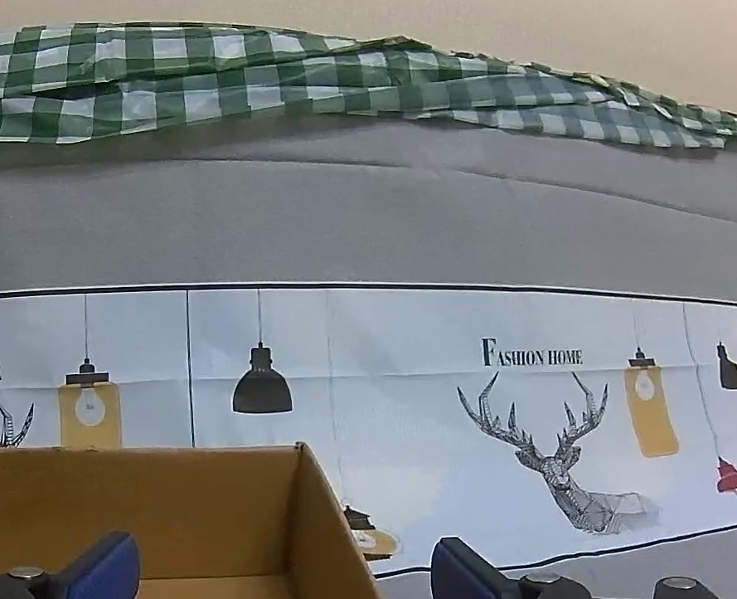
depth separation the green checked cloth located at [126, 77] to the surface at [175, 8]	12.6 cm
distance camera to the surface at [615, 411]	66.7 cm
the surface at [664, 239] distance to camera	75.8 cm
the surface at [266, 150] camera range	60.0 cm
nearest to cam (the surface at [16, 46]|the surface at [631, 332])	the surface at [16, 46]
depth at the surface at [404, 455]	58.5 cm
